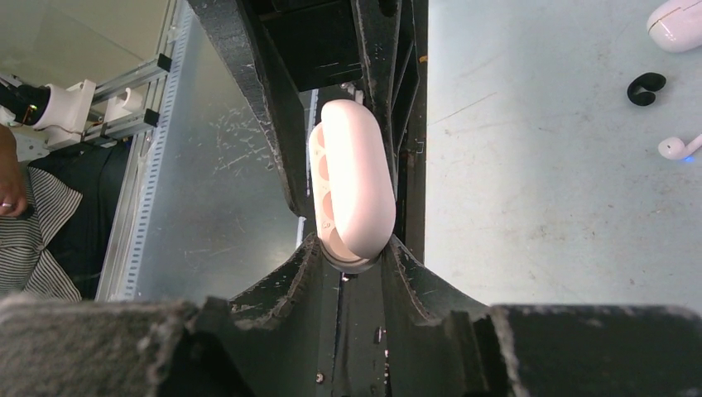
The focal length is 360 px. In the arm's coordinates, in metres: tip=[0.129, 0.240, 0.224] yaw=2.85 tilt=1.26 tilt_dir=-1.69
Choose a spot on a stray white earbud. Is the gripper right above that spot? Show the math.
Stray white earbud: at (674, 150)
Spot straight below the gripper: (352, 241)
Gap right in the image ≈ 0.167 m
Gap up in the image ≈ 0.088 m
Image right, in the arm's axes = (cos(yaw), sin(yaw)) = (cos(2.85), sin(2.85)) = (-0.958, 0.287)
Image up, in the arm's axes = (-sin(yaw), cos(yaw)) = (-0.287, -0.958)
Move = gap right × image right + gap up × image up = 0.167 × (-0.958, 0.287) + 0.088 × (-0.287, -0.958) = (-0.185, -0.036) m
New position = tip + move = (0.129, 0.240) + (-0.185, -0.036) = (-0.056, 0.204) m
Distance to move = √((-0.185)² + (-0.036)²) = 0.188 m
Lined up (within 0.02 m)? 0.188 ≥ 0.02, so no
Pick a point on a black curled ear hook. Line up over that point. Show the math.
Black curled ear hook: at (649, 82)
Spot straight below the gripper: (352, 241)
Gap right in the image ≈ 0.166 m
Gap up in the image ≈ 0.151 m
Image right, in the arm's axes = (cos(yaw), sin(yaw)) = (cos(2.85), sin(2.85)) = (-0.958, 0.287)
Image up, in the arm's axes = (-sin(yaw), cos(yaw)) = (-0.287, -0.958)
Move = gap right × image right + gap up × image up = 0.166 × (-0.958, 0.287) + 0.151 × (-0.287, -0.958) = (-0.202, -0.097) m
New position = tip + move = (0.129, 0.240) + (-0.202, -0.097) = (-0.073, 0.143) m
Distance to move = √((-0.202)² + (-0.097)²) = 0.224 m
Lined up already (within 0.02 m)? 0.224 ≥ 0.02, so no
